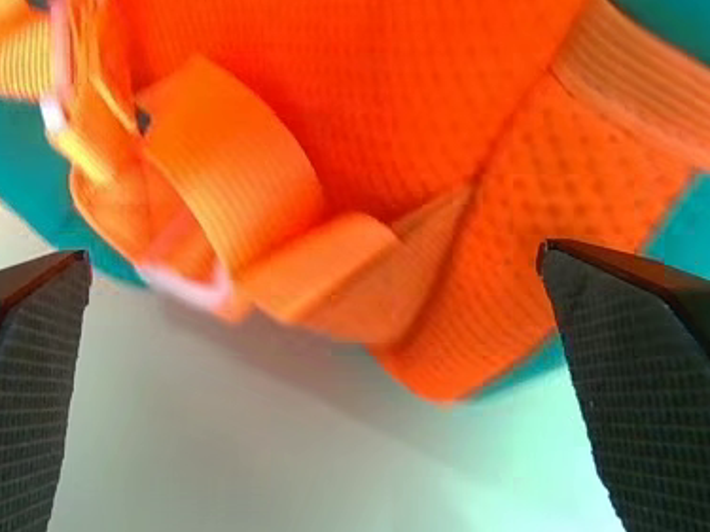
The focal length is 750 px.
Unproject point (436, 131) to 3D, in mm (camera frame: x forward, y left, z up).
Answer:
(107, -11, 19)

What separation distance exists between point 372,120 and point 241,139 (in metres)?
0.023

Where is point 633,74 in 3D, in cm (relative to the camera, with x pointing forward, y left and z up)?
(8.7, -3.1, 2.2)

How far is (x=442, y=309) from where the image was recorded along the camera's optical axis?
0.417ft

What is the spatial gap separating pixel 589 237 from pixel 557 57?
0.083 ft

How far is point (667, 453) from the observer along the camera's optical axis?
0.262 feet

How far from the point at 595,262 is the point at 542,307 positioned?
0.023m

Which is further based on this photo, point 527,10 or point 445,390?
point 445,390

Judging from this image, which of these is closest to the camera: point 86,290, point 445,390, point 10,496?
point 10,496

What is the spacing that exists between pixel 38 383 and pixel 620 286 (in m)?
0.065

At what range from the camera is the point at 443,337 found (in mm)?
131

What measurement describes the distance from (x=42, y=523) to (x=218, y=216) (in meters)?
0.052

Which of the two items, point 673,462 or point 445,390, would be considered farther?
point 445,390

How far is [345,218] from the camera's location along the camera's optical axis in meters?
0.118

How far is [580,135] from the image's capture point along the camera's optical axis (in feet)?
0.311

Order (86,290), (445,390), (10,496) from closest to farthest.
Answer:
1. (10,496)
2. (86,290)
3. (445,390)

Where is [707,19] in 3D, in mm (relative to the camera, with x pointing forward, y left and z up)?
(81, -37, 26)

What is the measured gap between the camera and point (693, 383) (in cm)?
7.5

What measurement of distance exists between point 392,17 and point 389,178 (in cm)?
2.5

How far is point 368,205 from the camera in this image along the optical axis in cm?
12.1

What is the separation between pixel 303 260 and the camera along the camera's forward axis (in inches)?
4.53

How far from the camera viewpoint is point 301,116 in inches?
4.84
